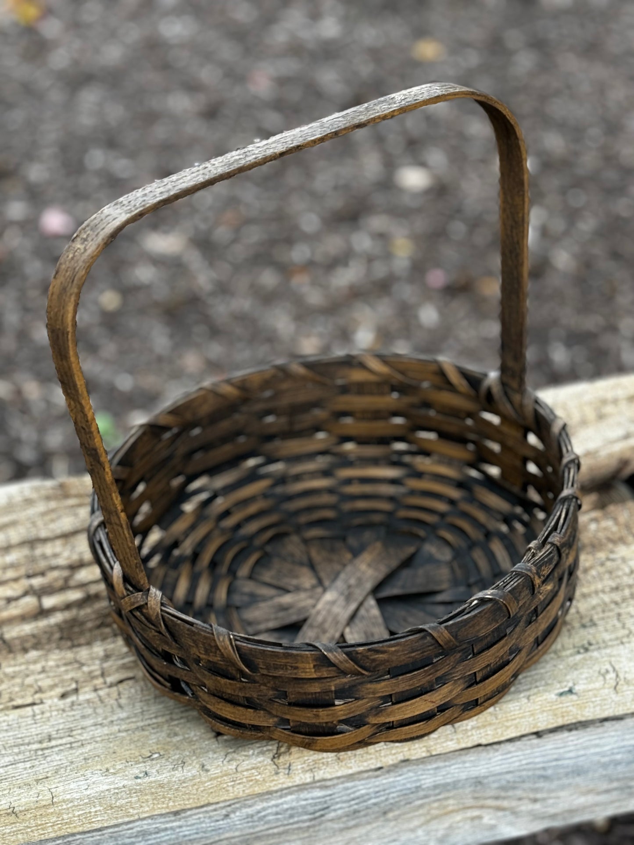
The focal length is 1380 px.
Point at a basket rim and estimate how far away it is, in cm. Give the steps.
Pixel: (413, 632)
Edge pixels: (89, 531), (576, 490)
Size in the image = √((576 − 89)² + (531 − 490)²) = 489 px
True size ≈ 24.0 cm
Distance = focal length × true size / size in the image = 1380 × 24.0 / 489 = 67.7 cm
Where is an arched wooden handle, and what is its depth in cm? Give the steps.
Pixel: (241, 163)
Edge pixels: (60, 370), (521, 142)
Size in the image = √((521 − 60)² + (370 − 142)²) = 514 px
True size ≈ 23.3 cm
Distance = focal length × true size / size in the image = 1380 × 23.3 / 514 = 62.6 cm
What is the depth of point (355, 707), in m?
0.660
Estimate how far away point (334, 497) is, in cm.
85.9
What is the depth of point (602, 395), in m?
0.881
